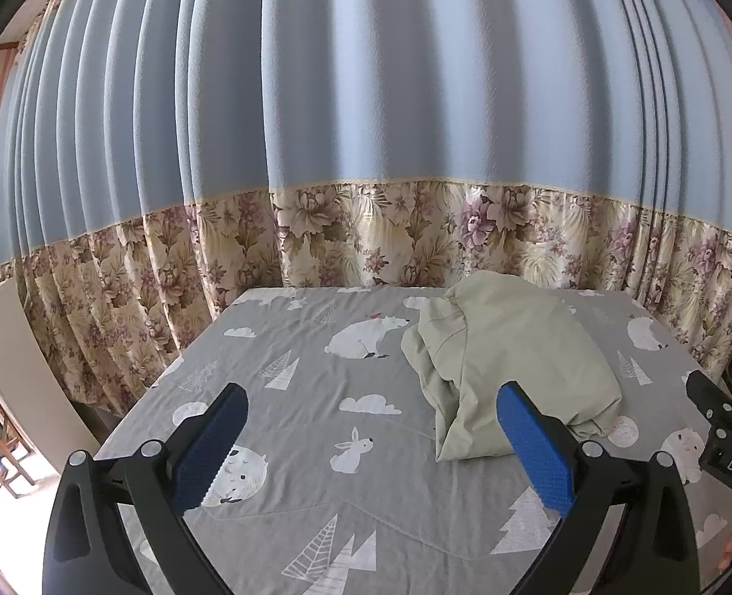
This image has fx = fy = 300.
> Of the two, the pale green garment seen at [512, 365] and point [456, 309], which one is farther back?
Point [456, 309].
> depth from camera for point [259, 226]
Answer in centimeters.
Somewhere near 78.2 centimeters.
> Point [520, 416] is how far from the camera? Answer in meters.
Depth: 0.089 meters.
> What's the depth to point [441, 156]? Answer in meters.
I'd estimate 0.659 meters.
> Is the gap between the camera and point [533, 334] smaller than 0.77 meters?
yes
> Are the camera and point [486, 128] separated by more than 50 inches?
no
